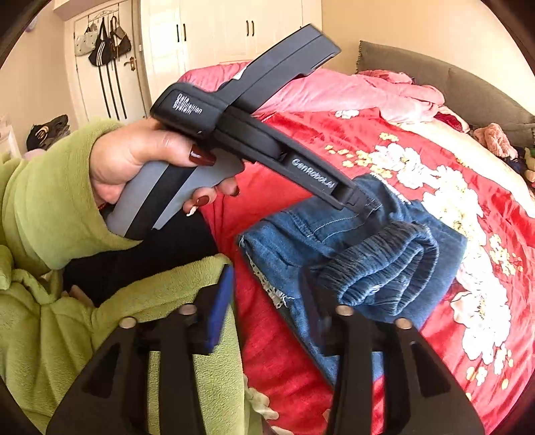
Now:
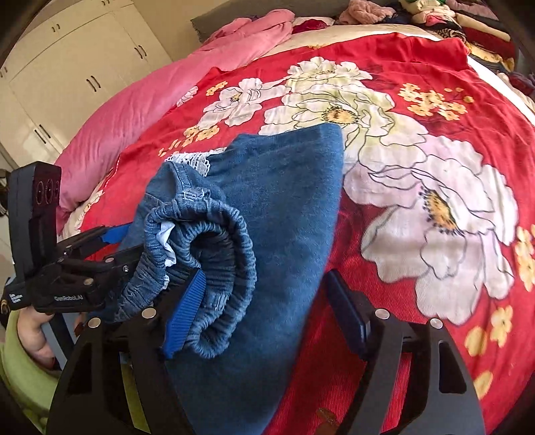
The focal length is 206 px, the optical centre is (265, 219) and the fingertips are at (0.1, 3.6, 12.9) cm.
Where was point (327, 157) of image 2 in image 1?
[461, 253]
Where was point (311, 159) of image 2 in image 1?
[455, 249]
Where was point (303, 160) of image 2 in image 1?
[451, 247]
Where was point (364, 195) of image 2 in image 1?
[460, 279]
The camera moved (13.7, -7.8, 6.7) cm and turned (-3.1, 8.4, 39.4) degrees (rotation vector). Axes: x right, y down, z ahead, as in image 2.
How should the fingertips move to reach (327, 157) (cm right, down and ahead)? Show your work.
Same point in image 1: (461, 253)
Lens distortion: too large to triangulate
Depth by eye ≈ 11.8 cm
Right of the camera ≈ 3.8 cm
Down from the camera ≈ -3.8 cm
Offset = (right, down, depth) - fingertips = (3.8, -3.8, 11.8) - (0.1, 3.6, 12.9) = (3.7, -7.4, -1.1) cm
Would closing now pinch that exact spot? no
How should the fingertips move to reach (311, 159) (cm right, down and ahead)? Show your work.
Same point in image 1: (455, 249)
Lens distortion: too large to triangulate
Depth by eye ≈ 12.2 cm
Right of the camera ≈ 2.9 cm
Down from the camera ≈ -3.7 cm
Offset = (right, down, depth) - fingertips = (2.9, -3.7, 12.2) - (0.1, 3.6, 12.9) = (2.8, -7.3, -0.7) cm
Would closing now pinch that exact spot? no
